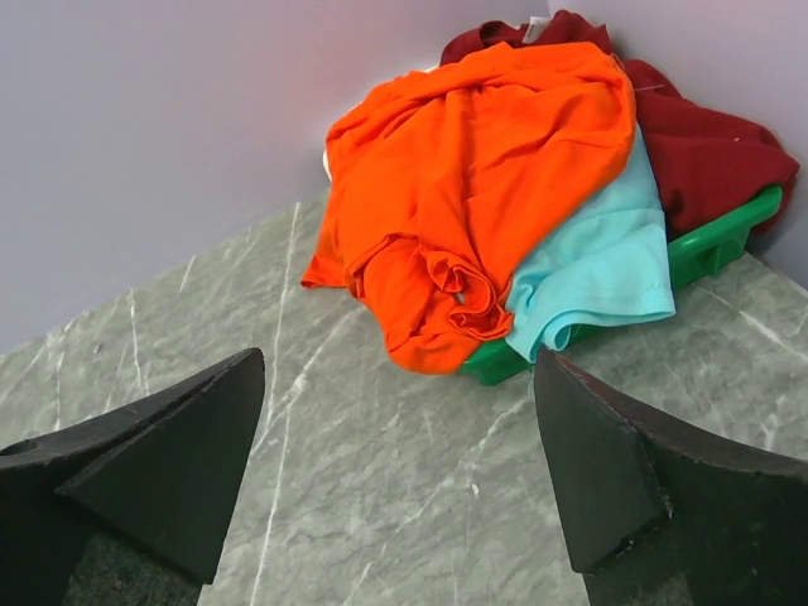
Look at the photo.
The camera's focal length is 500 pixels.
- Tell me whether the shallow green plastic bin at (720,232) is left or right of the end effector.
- Easy: right.
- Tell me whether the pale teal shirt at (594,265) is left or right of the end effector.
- Easy: right.
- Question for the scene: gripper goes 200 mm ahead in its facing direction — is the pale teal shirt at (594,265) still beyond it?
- no
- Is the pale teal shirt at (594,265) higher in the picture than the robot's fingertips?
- Yes.
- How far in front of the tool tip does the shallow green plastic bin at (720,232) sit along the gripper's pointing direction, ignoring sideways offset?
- Close to 160 mm.
